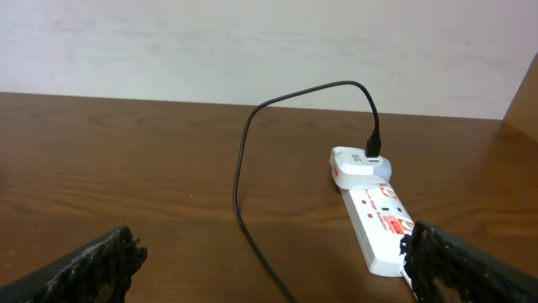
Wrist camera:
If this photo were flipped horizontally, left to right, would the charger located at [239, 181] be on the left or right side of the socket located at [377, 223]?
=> right
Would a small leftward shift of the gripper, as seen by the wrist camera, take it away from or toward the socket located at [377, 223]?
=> away from
